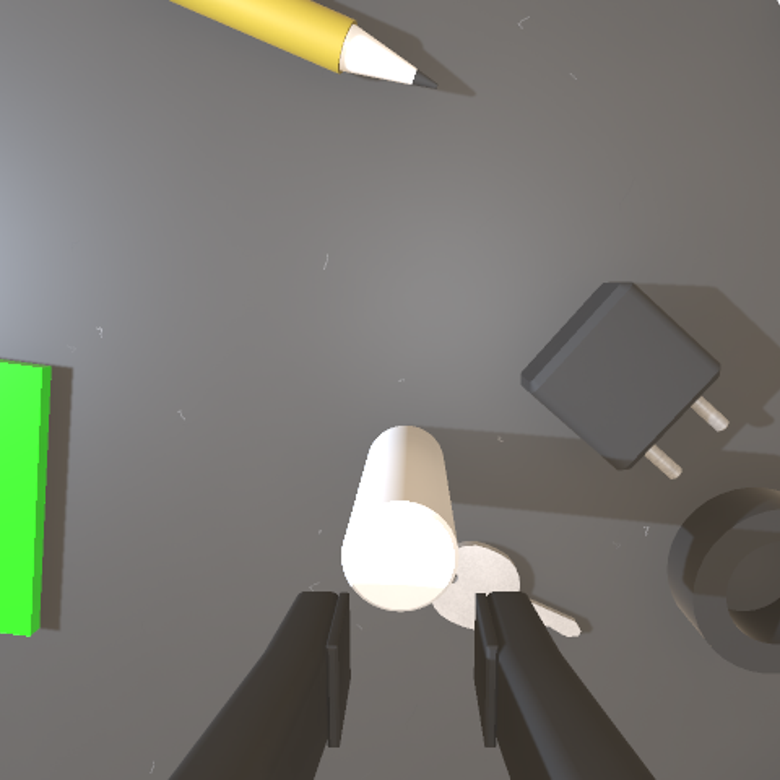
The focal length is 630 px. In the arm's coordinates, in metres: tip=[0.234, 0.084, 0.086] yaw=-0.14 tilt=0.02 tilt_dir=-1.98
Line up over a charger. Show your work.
Charger: pixel (623, 376)
Where the gripper would land: (413, 503)
Error right in the picture ≈ 0.057 m
Error up in the picture ≈ 0.043 m
Picture right, in the arm's axes = (cos(yaw), sin(yaw)) = (cos(-0.14), sin(-0.14)) = (0.990, -0.140)
Picture up, in the arm's axes = (-sin(yaw), cos(yaw)) = (0.140, 0.990)
Move = error right · picture right + error up · picture up = 0.057 · (0.990, -0.140) + 0.043 · (0.140, 0.990) = (0.062, 0.035) m
Goal = tip + move = (0.234, 0.084) + (0.062, 0.035) = (0.296, 0.119) m
Distance to move = √(0.062² + 0.035²) = 0.071 m
Lined up before moving (within 0.02 m)? 0.071 ≥ 0.02, so no
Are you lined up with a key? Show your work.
Key: pixel (488, 576)
Where the gripper would land: (413, 503)
Error right in the picture ≈ 0.023 m
Error up in the picture ≈ -0.022 m
Picture right, in the arm's axes = (cos(yaw), sin(yaw)) = (cos(-0.14), sin(-0.14)) = (0.990, -0.140)
Picture up, in the arm's axes = (-sin(yaw), cos(yaw)) = (0.140, 0.990)
Move = error right · picture right + error up · picture up = 0.023 · (0.990, -0.140) + (-0.022) · (0.140, 0.990) = (0.020, -0.025) m
Goal = tip + move = (0.234, 0.084) + (0.020, -0.025) = (0.254, 0.059) m
Distance to move = √(0.020² + (-0.025)²) = 0.032 m
Lined up (within 0.02 m)? 0.032 ≥ 0.02, so no
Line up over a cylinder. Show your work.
Cylinder: pixel (402, 524)
Where the gripper would land: (413, 503)
Error right in the picture ≈ -0.002 m
Error up in the picture ≈ 0.021 m (as if seen from straight overhead; perspective puts the point's pixel below the landing spot)
Picture right, in the arm's axes = (cos(yaw), sin(yaw)) = (cos(-0.14), sin(-0.14)) = (0.990, -0.140)
Picture up, in the arm's axes = (-sin(yaw), cos(yaw)) = (0.140, 0.990)
Move = error right · picture right + error up · picture up = -0.002 · (0.990, -0.140) + 0.021 · (0.140, 0.990) = (0.001, 0.021) m
Goal = tip + move = (0.234, 0.084) + (0.001, 0.021) = (0.235, 0.105) m
Distance to move = √(0.001² + 0.021²) = 0.021 m
Lined up before moving (within 0.02 m)? 0.021 ≥ 0.02, so no
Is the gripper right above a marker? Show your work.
Marker: pixel (312, 36)
Where the gripper would land: (413, 503)
Error right in the picture ≈ -0.026 m
Error up in the picture ≈ 0.132 m
Picture right, in the arm's axes = (cos(yaw), sin(yaw)) = (cos(-0.14), sin(-0.14)) = (0.990, -0.140)
Picture up, in the arm's axes = (-sin(yaw), cos(yaw)) = (0.140, 0.990)
Move = error right · picture right + error up · picture up = -0.026 · (0.990, -0.140) + 0.132 · (0.140, 0.990) = (-0.007, 0.134) m
Goal = tip + move = (0.234, 0.084) + (-0.007, 0.134) = (0.227, 0.218) m
Distance to move = √((-0.007)² + 0.134²) = 0.134 m
Lined up (within 0.02 m)? 0.134 ≥ 0.02, so no
